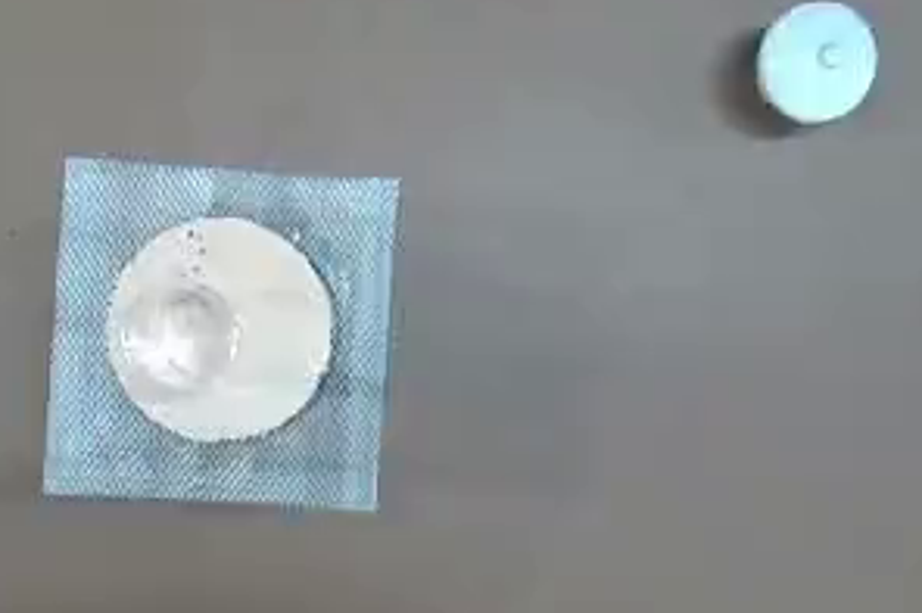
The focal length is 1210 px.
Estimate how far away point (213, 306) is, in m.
0.44
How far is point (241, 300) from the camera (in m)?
0.45
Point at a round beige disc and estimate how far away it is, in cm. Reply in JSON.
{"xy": [219, 318], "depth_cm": 44.4}
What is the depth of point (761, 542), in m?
0.58
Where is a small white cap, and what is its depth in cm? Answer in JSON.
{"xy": [814, 54], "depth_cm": 53.1}
